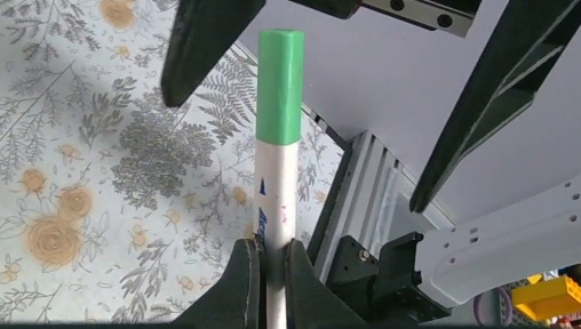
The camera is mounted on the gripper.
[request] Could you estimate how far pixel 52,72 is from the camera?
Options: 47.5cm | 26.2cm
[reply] 47.5cm
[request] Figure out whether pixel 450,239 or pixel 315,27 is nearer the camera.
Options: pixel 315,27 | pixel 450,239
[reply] pixel 450,239
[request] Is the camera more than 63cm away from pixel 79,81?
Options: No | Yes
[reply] No
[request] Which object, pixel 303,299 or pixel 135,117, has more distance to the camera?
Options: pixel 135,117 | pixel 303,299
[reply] pixel 135,117
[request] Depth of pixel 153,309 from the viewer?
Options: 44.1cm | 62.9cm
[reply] 44.1cm
